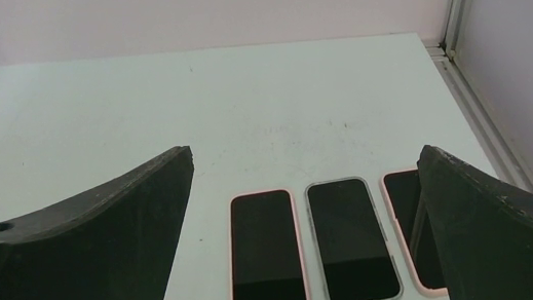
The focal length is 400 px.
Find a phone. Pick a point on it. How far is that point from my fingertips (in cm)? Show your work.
Where the fingertips would meet: at (304, 155), depth ≈ 14.9 cm
Phone: at (360, 276), depth ≈ 39.3 cm
Forward = object depth - fingertip depth = 39.3 - 14.9 = 24.4 cm
Right of the fingertips ≈ 5.4 cm
Down from the fingertips ≈ 14.8 cm
Distance = √(forward² + right² + down²) = √(24.4² + 5.4² + 14.8²) = 29.0 cm
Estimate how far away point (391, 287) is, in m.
0.385
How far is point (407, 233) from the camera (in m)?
0.428
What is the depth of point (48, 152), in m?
0.544
